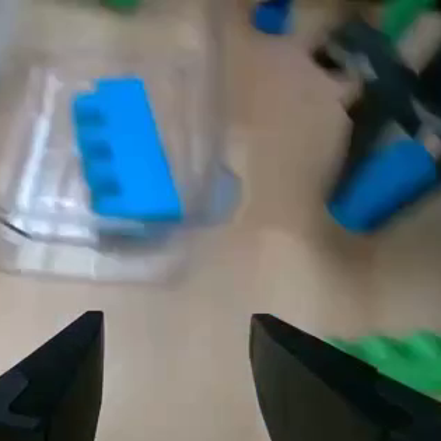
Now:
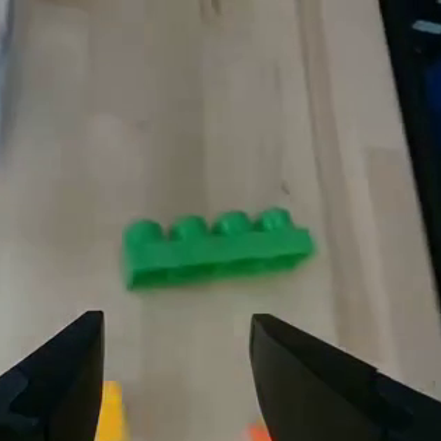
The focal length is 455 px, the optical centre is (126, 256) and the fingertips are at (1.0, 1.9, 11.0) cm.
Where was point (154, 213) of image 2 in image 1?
[331, 329]
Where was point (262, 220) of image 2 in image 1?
out of view
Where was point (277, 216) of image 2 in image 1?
out of view
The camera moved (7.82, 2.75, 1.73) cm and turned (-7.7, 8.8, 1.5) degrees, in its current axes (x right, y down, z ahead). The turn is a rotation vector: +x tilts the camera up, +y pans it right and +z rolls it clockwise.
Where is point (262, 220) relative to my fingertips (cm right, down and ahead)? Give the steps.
Match in image 1: out of view, so can't triangulate
Depth by eye ≈ 31.1 cm
Right of the camera = (x - centre x) · depth / focal length = (262 - 126) · 31.1 / 455 = 9.3 cm
Down from the camera = (y - centre y) · depth / focal length = (220 - 256) · 31.1 / 455 = -2.5 cm
Offset = (right, down, depth) - fingertips = (9.3, -2.5, 31.1) - (1.0, 1.9, 11.0) = (8.3, -4.4, 20.1) cm
Between the fingers? no
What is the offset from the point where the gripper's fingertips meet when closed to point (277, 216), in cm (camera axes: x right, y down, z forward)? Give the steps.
Match in image 1: out of view, so can't triangulate
Depth by eye ≈ 30.8 cm
Right of the camera = (x - centre x) · depth / focal length = (277 - 126) · 30.8 / 455 = 10.2 cm
Down from the camera = (y - centre y) · depth / focal length = (216 - 256) · 30.8 / 455 = -2.7 cm
Offset = (right, down, depth) - fingertips = (10.2, -2.7, 30.8) - (1.0, 1.9, 11.0) = (9.2, -4.6, 19.8) cm
Between the fingers? no
